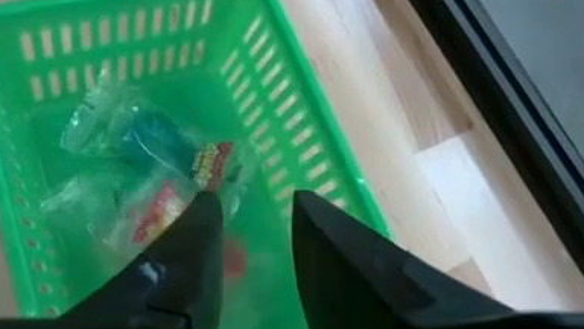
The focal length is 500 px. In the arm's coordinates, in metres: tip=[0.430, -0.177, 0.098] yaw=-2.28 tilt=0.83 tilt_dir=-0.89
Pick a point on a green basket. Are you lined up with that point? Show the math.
Green basket: at (117, 153)
Going straight down, the gripper lands at: (198, 290)
Offset right in the image ≈ -0.036 m
Offset up in the image ≈ 0.052 m
Image right, in the arm's axes = (cos(yaw), sin(yaw)) = (cos(-2.28), sin(-2.28)) = (-0.651, -0.759)
Image up, in the arm's axes = (-sin(yaw), cos(yaw)) = (0.759, -0.651)
Move = offset right × image right + offset up × image up = -0.036 × (-0.651, -0.759) + 0.052 × (0.759, -0.651) = (0.063, -0.007) m
Target = tip + move = (0.430, -0.177) + (0.063, -0.007) = (0.493, -0.184) m
Length of the move = √(0.063² + (-0.007)²) = 0.063 m
Lined up (within 0.02 m)? 0.063 ≥ 0.02, so no
